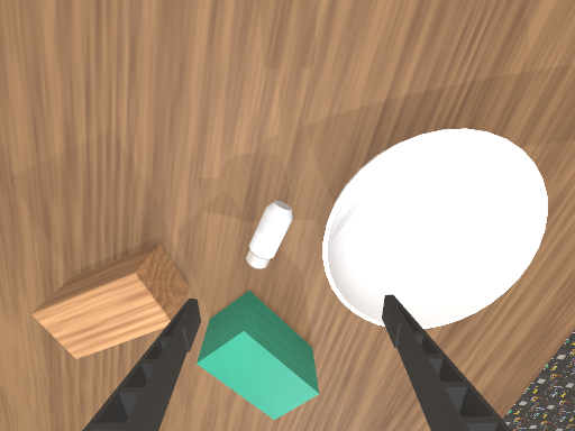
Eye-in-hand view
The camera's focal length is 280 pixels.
Given the surface at (341,100) and the bowl @ (436,227), return the one closer to the camera.
surface at (341,100)
In this image, is the plug @ (268,234) over 10 centimeters away from the camera? Return a boolean.
True
So how far away from us is the block @ (115,302) in this picture? Give it in centimeters. Leave out the unit.
19.7
